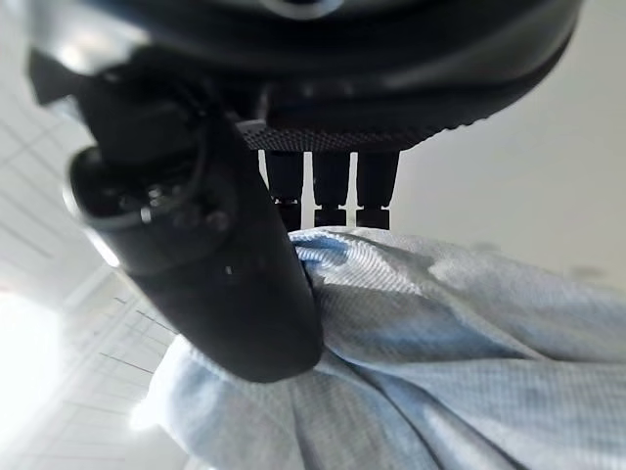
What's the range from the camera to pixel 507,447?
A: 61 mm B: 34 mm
A
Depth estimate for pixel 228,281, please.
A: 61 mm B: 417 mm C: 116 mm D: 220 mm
A
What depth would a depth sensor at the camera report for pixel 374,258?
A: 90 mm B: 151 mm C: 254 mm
A
